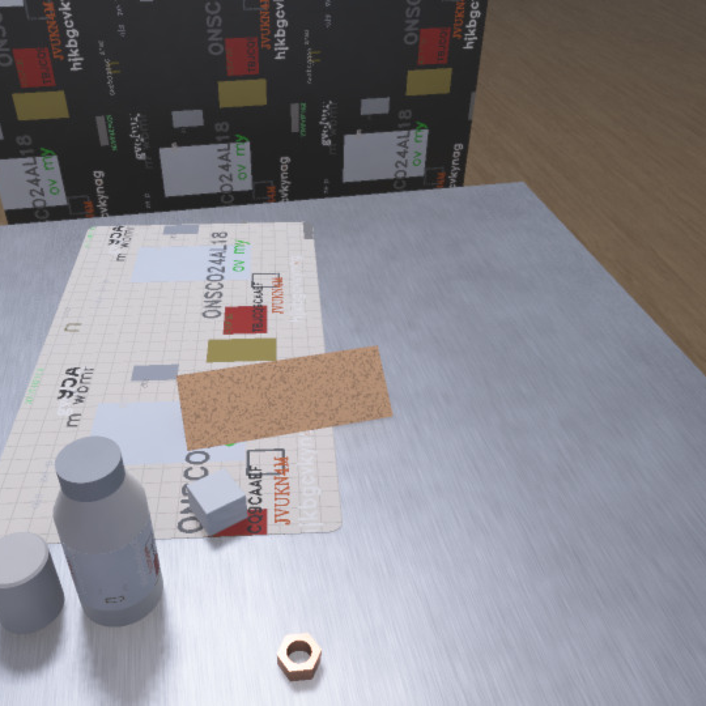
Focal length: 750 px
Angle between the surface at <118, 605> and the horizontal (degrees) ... 89
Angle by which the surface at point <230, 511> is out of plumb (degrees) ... 0
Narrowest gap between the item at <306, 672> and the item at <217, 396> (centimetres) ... 15.2
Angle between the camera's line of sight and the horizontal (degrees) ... 38
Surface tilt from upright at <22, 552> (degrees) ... 90
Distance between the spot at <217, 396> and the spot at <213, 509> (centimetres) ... 9.8
